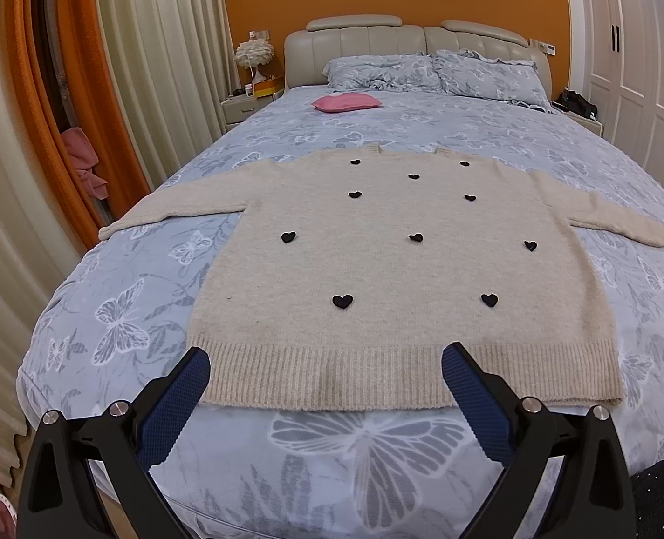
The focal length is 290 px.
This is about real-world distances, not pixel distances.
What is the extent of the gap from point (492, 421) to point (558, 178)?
2.221ft

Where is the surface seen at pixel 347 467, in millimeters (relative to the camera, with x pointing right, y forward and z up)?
(13, 176, -147)

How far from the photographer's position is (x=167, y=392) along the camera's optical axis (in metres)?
0.07

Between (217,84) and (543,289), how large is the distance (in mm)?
2242

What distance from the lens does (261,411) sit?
0.708 ft

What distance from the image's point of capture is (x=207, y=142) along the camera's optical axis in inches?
64.17

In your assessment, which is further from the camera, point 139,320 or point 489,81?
point 489,81

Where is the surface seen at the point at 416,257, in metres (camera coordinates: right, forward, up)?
(0.099, 0.325, 0.014)

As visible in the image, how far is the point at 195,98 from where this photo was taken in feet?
4.67

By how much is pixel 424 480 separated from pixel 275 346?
0.575 feet

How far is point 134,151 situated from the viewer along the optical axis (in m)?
1.02

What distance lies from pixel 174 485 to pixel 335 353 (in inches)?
7.50

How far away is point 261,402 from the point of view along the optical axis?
0.716ft

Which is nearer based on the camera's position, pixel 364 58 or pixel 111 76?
pixel 111 76

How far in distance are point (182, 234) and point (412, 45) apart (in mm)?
1786

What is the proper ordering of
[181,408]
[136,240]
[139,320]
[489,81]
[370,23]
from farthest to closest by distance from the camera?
[370,23] > [489,81] > [136,240] > [139,320] > [181,408]

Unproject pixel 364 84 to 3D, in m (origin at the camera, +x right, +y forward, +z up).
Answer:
(0.174, 1.262, 0.954)

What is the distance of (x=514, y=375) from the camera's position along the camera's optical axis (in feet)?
0.68

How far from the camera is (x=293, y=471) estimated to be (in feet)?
0.57

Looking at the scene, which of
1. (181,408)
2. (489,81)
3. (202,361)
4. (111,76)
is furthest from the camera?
(489,81)

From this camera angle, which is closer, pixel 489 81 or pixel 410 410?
pixel 410 410

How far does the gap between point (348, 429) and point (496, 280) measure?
222 mm

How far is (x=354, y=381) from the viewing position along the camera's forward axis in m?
0.23
